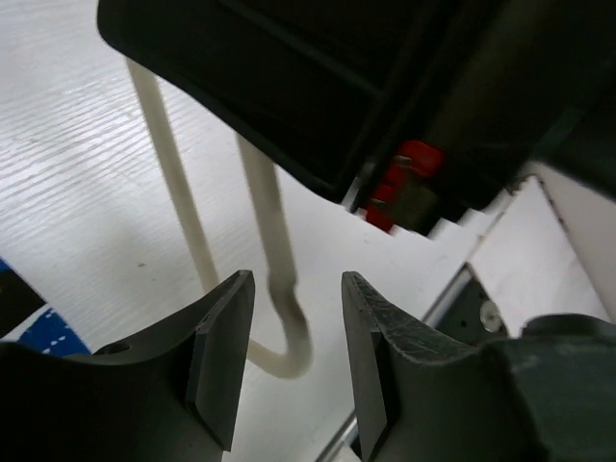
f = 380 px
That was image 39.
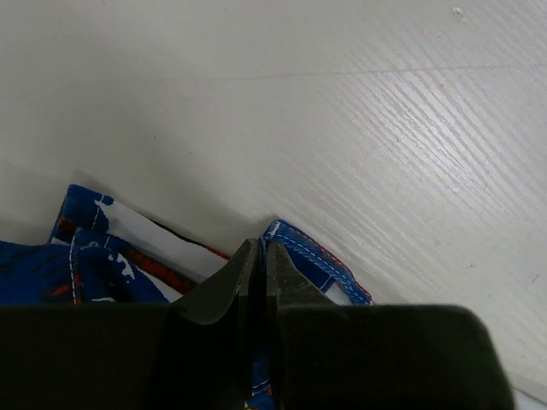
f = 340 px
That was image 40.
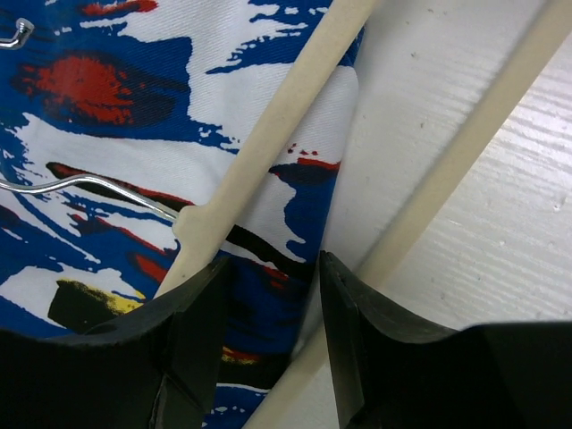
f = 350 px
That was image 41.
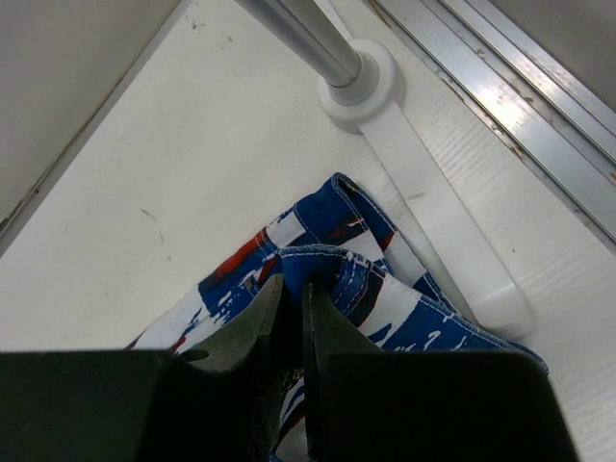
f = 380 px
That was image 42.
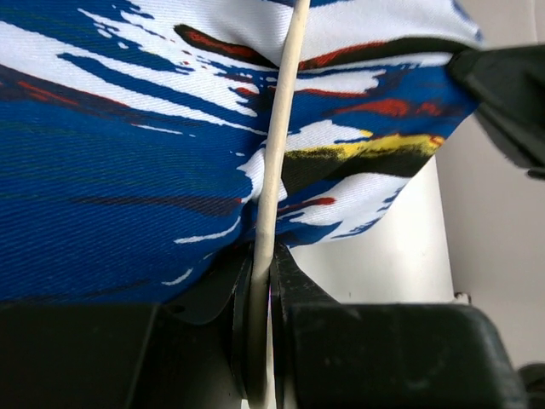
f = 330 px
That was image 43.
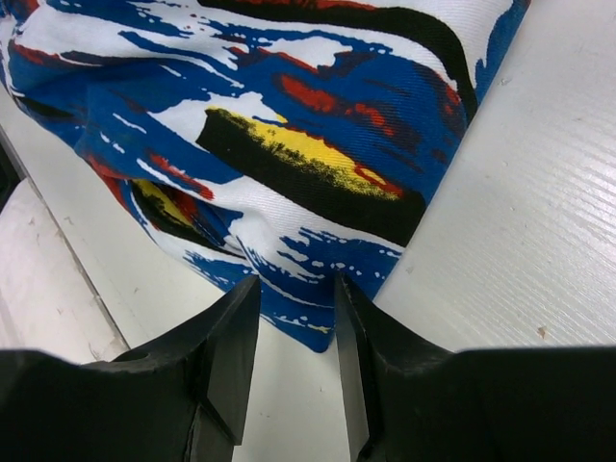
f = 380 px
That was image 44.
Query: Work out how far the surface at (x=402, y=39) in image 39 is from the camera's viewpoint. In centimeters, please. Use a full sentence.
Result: From where the picture was taken, the surface at (x=402, y=39) in image 39 is about 6.0 centimetres away.
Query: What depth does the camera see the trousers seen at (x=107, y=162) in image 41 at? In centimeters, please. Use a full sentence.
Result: The camera is separated from the trousers seen at (x=107, y=162) in image 41 by 16.9 centimetres.
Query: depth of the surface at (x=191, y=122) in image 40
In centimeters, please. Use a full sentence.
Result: The surface at (x=191, y=122) in image 40 appears at a camera distance of 14.7 centimetres.
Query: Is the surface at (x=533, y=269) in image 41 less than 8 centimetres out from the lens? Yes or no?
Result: no
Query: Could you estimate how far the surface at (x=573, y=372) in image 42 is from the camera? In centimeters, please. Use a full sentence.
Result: The depth of the surface at (x=573, y=372) in image 42 is 21.9 centimetres.
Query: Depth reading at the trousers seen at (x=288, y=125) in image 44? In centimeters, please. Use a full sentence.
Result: The z-distance from the camera to the trousers seen at (x=288, y=125) in image 44 is 14.3 centimetres.
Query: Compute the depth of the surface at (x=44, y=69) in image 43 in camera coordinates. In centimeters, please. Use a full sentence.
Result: From the lens, the surface at (x=44, y=69) in image 43 is about 10.2 centimetres away.
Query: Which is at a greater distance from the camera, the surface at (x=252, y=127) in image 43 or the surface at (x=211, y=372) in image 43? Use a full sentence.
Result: Of the surface at (x=252, y=127) in image 43 and the surface at (x=211, y=372) in image 43, the one with the larger depth is the surface at (x=252, y=127) in image 43.
